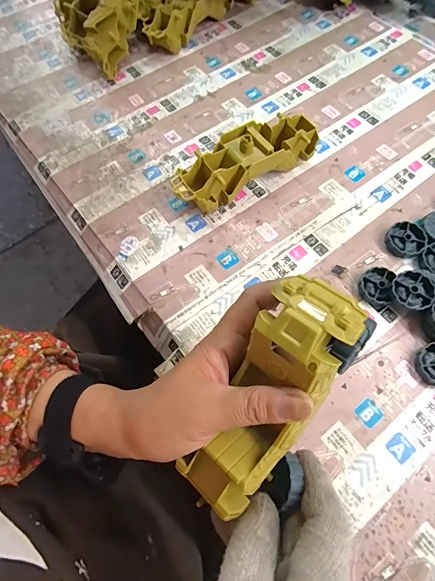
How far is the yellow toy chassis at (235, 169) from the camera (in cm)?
40.3
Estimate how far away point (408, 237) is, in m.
0.368
